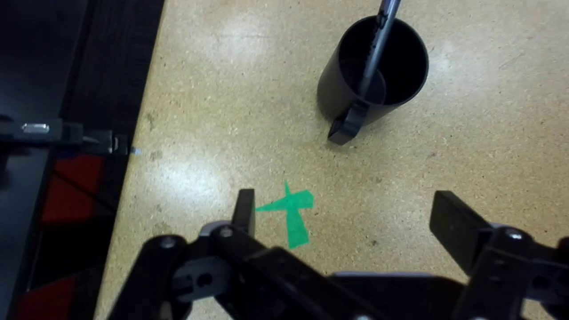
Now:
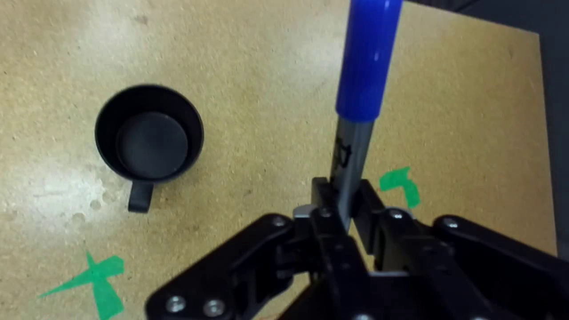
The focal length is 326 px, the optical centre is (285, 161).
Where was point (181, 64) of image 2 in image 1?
hidden
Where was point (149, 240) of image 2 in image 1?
[336, 182]
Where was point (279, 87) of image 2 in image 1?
[473, 53]
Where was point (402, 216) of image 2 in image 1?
on the gripper
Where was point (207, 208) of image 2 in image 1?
[391, 163]
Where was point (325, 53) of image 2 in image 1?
[527, 22]
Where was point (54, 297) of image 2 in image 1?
[256, 215]
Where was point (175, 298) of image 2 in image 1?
on the gripper
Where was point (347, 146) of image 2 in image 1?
moved
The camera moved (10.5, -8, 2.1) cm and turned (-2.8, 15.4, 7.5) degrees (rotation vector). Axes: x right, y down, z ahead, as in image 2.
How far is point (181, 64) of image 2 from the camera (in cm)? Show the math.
Match in image 1: hidden, so can't triangulate
Estimated depth ≈ 38.0 cm
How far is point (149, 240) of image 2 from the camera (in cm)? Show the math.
Match in image 1: (336, 182)
Lens distortion: small
Without the rotation = (336, 182) rotated by (2.8, -15.4, -7.5) degrees = (249, 165)
Shift in x = 249 - 149 = 100 px
Pixels from centre = 249 - 285 = -36 px
Depth = (focal length · move right - pixels from centre · move ahead) / shift = (326 · 10.5 - (-36) · 2.1) / 100 = (3423 - (-75.6)) / 100 = 3498.6 / 100 = 35.0 cm
